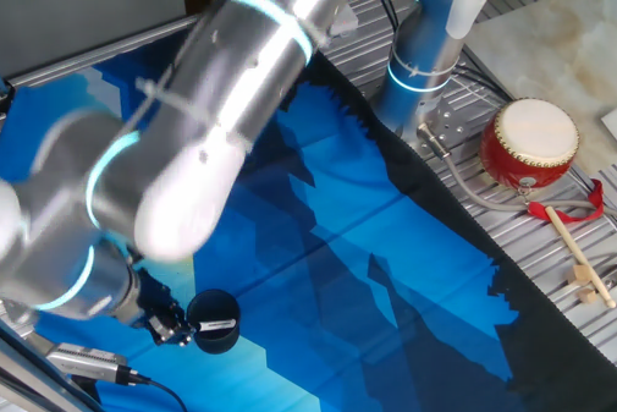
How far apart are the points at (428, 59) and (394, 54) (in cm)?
8.1
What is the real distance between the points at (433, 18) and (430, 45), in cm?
5.4
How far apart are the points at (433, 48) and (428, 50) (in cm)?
1.0
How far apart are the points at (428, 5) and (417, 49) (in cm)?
9.3
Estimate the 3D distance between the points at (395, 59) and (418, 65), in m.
0.06
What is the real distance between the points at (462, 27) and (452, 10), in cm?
5.7
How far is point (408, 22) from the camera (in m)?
1.01
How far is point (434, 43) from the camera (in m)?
0.98
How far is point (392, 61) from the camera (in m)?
1.08
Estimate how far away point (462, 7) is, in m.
0.89
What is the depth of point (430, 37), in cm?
97.3
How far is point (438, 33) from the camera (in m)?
0.96
